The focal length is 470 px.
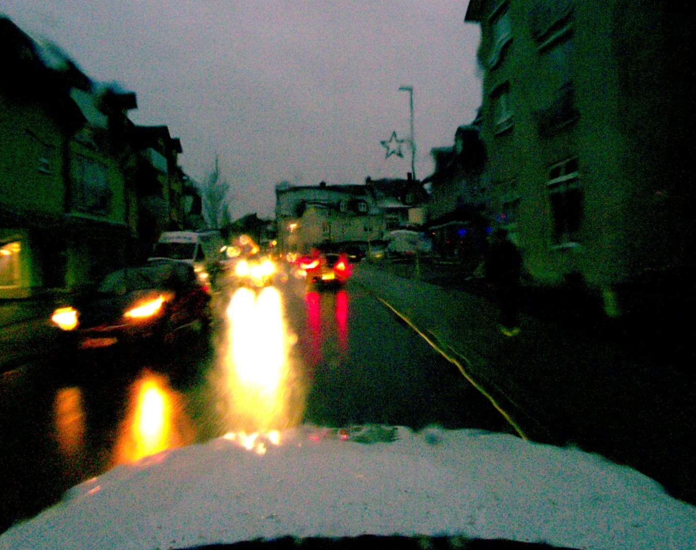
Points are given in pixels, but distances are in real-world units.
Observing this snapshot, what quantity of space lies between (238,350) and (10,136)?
507 inches

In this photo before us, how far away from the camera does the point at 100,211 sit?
2086 centimetres

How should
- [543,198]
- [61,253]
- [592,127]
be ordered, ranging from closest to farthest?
[592,127] → [543,198] → [61,253]

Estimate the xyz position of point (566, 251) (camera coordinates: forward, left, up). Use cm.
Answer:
(1284, -603, 65)

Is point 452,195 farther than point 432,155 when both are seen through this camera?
No

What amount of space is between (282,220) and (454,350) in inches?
2642

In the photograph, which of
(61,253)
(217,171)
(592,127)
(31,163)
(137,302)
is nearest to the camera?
(137,302)

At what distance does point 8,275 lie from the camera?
1809 cm

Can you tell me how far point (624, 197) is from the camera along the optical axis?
1045 centimetres

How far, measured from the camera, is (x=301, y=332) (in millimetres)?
9073

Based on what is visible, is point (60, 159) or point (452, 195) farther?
point (452, 195)

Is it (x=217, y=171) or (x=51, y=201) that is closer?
(x=51, y=201)

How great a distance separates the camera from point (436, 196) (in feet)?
129

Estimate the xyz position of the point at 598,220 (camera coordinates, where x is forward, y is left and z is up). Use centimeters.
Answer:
(1143, -617, 131)

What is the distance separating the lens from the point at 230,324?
1027 centimetres

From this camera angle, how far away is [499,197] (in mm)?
17010

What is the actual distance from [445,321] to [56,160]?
15942 mm

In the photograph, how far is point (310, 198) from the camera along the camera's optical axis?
75.8m

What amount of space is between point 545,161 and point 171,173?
29.2m

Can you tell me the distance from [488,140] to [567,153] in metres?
5.40

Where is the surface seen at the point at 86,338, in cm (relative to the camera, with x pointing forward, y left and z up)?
(725, 389, -93)

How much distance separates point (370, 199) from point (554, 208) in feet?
212

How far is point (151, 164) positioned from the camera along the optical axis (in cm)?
2796
